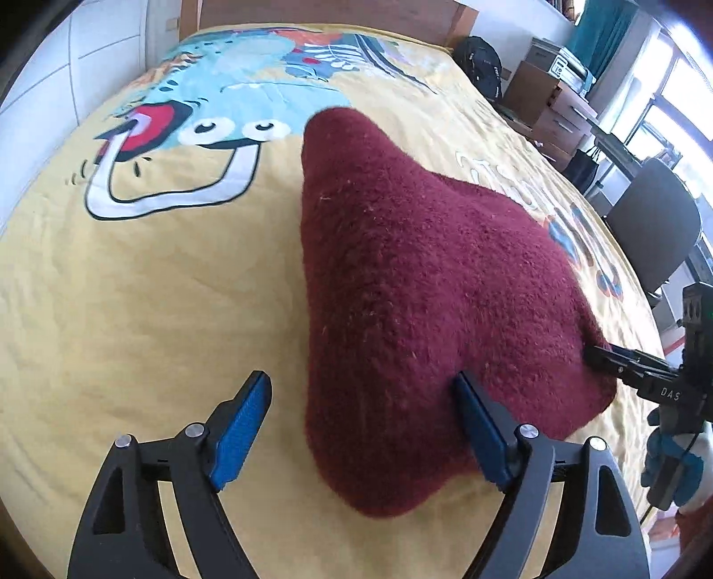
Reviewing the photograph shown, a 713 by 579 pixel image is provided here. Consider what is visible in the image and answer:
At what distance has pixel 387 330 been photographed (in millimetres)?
109

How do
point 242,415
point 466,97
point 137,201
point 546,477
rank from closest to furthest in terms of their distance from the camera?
point 546,477 < point 242,415 < point 137,201 < point 466,97

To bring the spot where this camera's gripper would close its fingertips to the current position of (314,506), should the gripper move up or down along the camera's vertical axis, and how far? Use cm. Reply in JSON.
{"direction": "down", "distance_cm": 7.9}

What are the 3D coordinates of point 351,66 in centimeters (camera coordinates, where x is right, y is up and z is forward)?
(-2.4, 76.8, 65.2)

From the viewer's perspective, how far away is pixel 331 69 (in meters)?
0.59

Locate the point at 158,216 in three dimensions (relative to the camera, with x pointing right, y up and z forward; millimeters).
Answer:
(-181, 77, 191)

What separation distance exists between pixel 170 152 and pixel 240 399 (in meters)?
0.34

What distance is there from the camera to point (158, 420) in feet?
0.40

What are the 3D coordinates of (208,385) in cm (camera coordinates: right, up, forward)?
(-9.0, -5.0, 14.1)

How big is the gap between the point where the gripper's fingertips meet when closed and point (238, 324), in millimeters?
87

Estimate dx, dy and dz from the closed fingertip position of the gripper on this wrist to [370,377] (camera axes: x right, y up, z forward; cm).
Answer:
(0.5, 0.5, -2.5)

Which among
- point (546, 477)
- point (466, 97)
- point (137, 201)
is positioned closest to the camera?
point (546, 477)

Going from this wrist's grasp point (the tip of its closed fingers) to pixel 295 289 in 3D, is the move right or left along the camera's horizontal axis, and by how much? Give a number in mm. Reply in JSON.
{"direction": "left", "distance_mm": 44}

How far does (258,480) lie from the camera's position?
0.396ft

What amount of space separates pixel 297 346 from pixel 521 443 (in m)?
0.14

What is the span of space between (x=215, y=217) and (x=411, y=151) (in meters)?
0.30

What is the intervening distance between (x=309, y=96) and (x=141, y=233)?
1.412 ft

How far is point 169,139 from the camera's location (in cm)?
26.4

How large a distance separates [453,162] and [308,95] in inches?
12.33

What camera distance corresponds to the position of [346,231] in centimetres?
12.7

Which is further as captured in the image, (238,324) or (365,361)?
(238,324)

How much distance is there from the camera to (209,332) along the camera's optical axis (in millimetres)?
156

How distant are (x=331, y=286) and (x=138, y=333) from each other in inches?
5.58

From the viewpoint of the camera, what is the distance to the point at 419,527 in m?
0.12

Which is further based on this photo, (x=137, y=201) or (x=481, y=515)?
(x=137, y=201)

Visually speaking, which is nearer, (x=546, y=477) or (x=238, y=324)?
(x=546, y=477)

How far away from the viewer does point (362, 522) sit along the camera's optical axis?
12.0 cm
